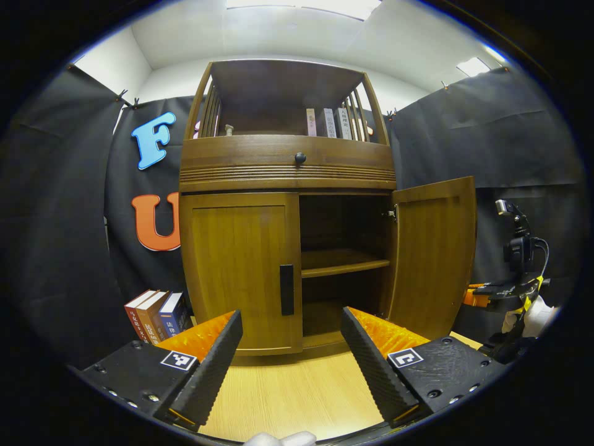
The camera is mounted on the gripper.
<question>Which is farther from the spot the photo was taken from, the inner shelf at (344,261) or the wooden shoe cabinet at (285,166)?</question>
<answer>inner shelf</answer>
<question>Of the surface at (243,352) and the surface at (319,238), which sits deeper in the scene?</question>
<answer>surface at (319,238)</answer>
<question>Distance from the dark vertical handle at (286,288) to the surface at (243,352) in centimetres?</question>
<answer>27.7</answer>
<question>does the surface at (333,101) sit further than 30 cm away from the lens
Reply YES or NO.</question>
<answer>YES.</answer>
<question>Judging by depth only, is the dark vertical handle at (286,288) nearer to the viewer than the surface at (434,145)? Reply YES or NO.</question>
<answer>YES.</answer>
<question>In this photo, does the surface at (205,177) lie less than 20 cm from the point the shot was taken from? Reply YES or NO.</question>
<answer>NO.</answer>
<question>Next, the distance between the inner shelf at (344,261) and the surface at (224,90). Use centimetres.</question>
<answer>82.2</answer>
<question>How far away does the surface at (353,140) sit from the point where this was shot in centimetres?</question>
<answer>45.1</answer>
